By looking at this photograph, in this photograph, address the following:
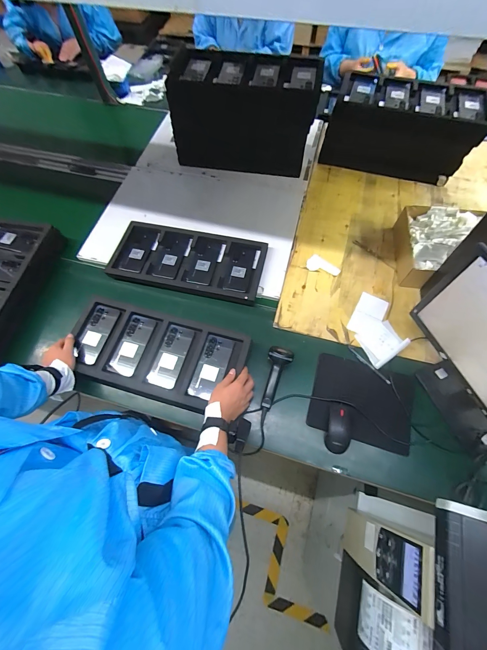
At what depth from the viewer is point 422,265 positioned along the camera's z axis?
81.2cm

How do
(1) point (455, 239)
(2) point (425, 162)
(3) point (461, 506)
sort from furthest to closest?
(2) point (425, 162), (1) point (455, 239), (3) point (461, 506)

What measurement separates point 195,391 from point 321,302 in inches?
18.10

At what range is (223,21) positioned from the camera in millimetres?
1348

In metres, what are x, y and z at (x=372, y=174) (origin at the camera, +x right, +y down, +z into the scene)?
(0.504, -0.584, 1.079)

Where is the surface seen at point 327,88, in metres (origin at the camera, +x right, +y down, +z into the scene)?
(0.413, -1.165, 1.363)

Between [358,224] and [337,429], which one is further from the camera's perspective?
[358,224]

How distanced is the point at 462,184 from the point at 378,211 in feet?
1.152

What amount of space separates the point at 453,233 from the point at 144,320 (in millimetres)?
929

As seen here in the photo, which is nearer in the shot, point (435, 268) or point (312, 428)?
point (312, 428)

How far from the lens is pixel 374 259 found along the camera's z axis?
0.903 meters

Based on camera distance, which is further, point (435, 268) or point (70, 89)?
point (70, 89)

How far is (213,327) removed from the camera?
2.534ft

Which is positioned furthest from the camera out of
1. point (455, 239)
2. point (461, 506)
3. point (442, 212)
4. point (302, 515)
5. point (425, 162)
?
point (302, 515)

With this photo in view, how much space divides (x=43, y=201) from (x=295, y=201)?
971mm

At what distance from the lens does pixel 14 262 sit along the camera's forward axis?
86.5cm

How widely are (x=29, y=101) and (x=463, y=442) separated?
7.911 ft

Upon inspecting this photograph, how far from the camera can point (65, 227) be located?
1.007 metres

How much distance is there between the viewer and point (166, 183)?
113.6cm

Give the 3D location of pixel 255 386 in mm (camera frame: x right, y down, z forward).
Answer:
(34, 166, 749)

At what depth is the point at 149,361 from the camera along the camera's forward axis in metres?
0.744

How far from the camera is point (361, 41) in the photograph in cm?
128.0

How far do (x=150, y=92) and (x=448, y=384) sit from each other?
1.793 metres
